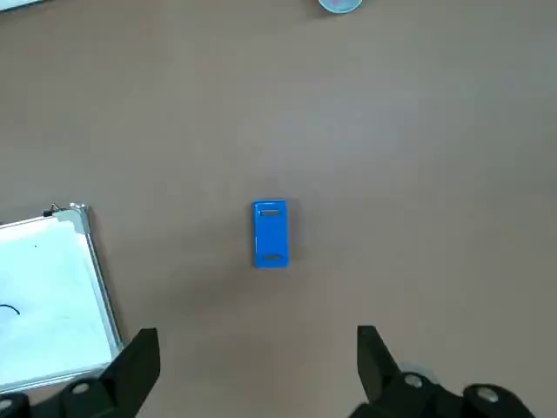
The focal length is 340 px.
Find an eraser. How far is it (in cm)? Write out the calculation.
Pixel: (271, 232)
Opposite edges: (269, 199), (272, 268)
Apparent size = sqrt((272 - 269)^2 + (268 - 199)^2) = 69 px
True size: about 11.2 cm
Depth = focal length * true size / apparent size = 340 * 11.2 / 69 = 55.2 cm
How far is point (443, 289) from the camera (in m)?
0.579
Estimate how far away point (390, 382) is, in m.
0.102
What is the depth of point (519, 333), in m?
0.585
